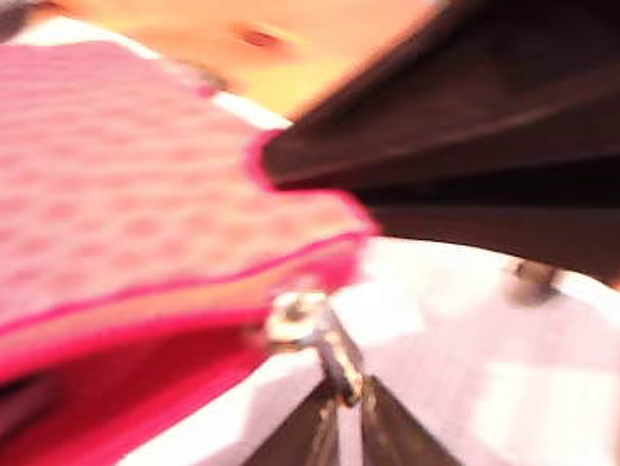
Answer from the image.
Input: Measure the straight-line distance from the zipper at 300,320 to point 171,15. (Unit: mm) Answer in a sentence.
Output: It's about 329 mm.
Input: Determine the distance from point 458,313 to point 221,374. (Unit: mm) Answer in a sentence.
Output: The distance is about 188 mm.
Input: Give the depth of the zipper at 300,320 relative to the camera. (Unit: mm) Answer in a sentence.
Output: The zipper at 300,320 sits about 106 mm away.
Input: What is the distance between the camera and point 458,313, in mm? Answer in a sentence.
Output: Its depth is about 279 mm.
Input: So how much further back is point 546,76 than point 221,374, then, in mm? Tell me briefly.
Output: Something like 28 mm.
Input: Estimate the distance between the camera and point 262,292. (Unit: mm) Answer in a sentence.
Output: Its depth is about 103 mm.
